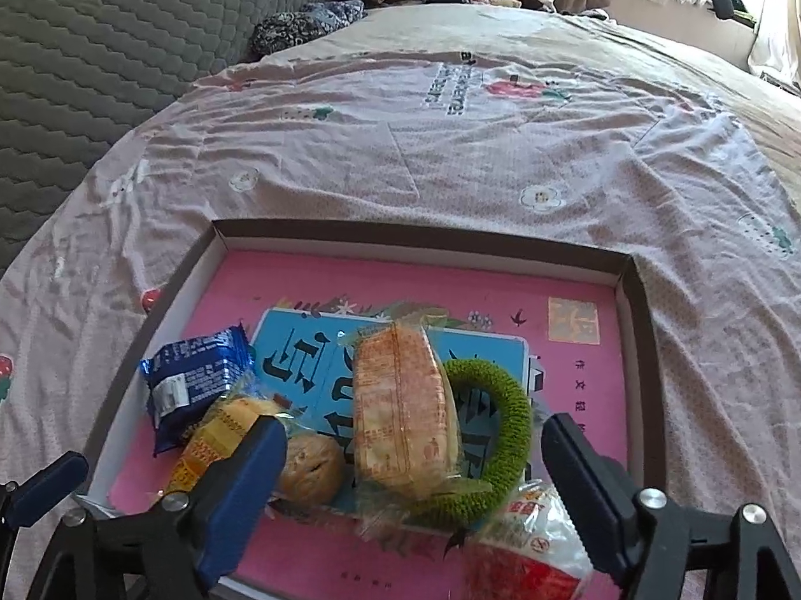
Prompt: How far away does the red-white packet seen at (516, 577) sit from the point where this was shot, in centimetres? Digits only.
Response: 10.8

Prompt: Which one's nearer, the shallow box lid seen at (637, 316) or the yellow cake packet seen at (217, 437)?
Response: yellow cake packet

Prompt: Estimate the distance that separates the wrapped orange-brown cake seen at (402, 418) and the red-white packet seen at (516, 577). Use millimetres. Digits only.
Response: 77

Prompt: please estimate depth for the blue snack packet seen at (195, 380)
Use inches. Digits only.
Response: 7.6

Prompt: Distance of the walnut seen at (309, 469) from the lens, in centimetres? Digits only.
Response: 16.0

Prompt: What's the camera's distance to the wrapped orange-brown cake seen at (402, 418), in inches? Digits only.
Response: 6.1

